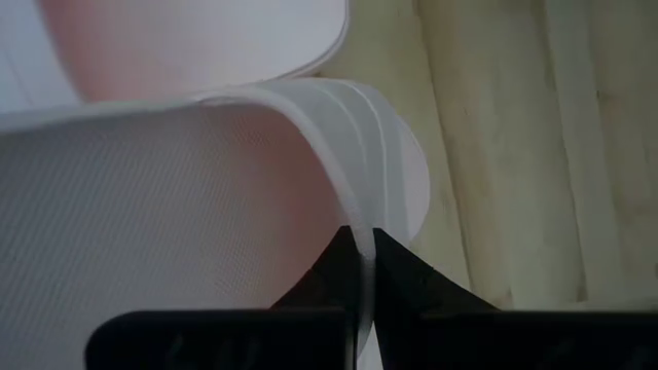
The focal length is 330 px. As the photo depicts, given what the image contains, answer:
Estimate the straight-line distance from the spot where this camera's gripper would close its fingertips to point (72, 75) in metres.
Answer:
0.140

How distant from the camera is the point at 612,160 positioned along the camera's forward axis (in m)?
0.383

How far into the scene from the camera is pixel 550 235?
0.383 metres

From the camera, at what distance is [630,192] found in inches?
15.25

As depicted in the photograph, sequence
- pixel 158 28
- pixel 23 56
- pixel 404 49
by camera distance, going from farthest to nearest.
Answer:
pixel 404 49, pixel 158 28, pixel 23 56

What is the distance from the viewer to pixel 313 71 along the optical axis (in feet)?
0.586

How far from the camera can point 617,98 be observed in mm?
378

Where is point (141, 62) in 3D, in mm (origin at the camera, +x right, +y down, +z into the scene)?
(-96, -64, 166)

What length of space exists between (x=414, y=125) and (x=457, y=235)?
0.132 metres

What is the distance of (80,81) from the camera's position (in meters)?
0.142

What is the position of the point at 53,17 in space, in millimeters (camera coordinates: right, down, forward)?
(-116, -71, 138)

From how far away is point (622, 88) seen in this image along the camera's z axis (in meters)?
0.377

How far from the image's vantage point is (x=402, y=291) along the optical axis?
66 millimetres

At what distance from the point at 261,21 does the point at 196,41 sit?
1.38 inches

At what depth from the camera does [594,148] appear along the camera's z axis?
0.380 meters

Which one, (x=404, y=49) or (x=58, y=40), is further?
(x=404, y=49)

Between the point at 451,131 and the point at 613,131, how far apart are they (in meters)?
0.194

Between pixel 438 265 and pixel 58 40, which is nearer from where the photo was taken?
pixel 58 40

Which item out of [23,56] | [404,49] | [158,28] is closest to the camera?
[23,56]

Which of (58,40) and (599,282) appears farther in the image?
(599,282)

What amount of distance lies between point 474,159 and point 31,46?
14.46 inches

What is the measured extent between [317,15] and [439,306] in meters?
0.160

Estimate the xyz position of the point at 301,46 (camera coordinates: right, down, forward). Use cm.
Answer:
(-1.5, -7.4, 17.3)

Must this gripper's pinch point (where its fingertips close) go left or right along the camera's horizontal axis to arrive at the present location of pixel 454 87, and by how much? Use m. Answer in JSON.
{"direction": "right", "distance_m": 0.125}

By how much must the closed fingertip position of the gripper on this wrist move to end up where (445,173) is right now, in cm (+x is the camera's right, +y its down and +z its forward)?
(11.6, -3.5, 25.8)

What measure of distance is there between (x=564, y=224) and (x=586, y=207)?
3.3 cm

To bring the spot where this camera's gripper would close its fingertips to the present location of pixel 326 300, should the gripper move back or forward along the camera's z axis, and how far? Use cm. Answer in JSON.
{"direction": "back", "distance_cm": 4.8}
